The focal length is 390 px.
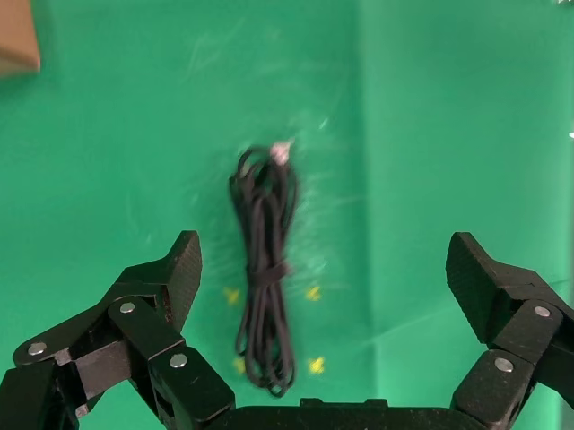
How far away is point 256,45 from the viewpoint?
276mm

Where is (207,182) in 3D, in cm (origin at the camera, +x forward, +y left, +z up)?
(29.2, 5.8, 2.4)

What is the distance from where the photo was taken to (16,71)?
28.9 cm

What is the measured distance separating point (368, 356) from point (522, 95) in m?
0.22

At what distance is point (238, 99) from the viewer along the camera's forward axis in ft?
0.93

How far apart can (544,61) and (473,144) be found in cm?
7.3

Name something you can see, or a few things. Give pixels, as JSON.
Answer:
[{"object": "data cable", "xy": [265, 268]}]

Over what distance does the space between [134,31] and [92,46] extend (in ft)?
0.11

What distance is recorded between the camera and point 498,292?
114 mm

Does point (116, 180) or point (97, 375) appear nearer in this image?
point (97, 375)

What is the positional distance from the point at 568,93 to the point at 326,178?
17.8 centimetres

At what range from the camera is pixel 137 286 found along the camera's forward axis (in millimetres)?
119

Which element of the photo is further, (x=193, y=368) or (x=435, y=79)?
(x=435, y=79)

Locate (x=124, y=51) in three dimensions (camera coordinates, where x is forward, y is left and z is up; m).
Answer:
(0.285, 0.116, 0.117)

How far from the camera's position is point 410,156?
0.28 meters

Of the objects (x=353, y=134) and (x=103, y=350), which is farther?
(x=353, y=134)

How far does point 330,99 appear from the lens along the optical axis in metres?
0.28

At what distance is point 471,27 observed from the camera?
0.26 meters
